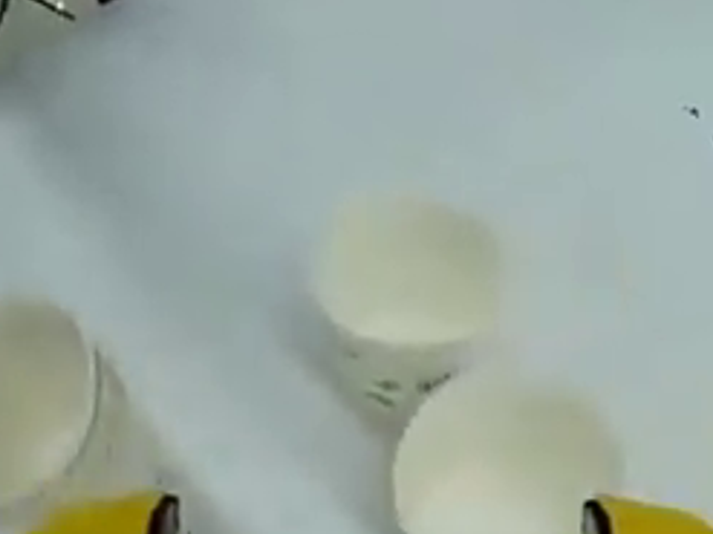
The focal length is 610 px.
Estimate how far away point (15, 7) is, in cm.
197.9
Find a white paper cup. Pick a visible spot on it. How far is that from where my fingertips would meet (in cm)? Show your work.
Where the fingertips would meet: at (426, 458), depth: about 12.8 cm
White paper cup: at (408, 269), depth: about 21.8 cm
Forward = object depth - fingertip depth = 21.8 - 12.8 = 9.0 cm
Right of the fingertips: about 0.0 cm
Down from the fingertips: about -3.4 cm
Total distance = sqrt(forward^2 + right^2 + down^2) = sqrt(9.0^2 + 0.0^2 + (-3.4)^2) = 9.6 cm
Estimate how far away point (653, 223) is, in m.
0.34
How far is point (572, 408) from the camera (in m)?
0.18
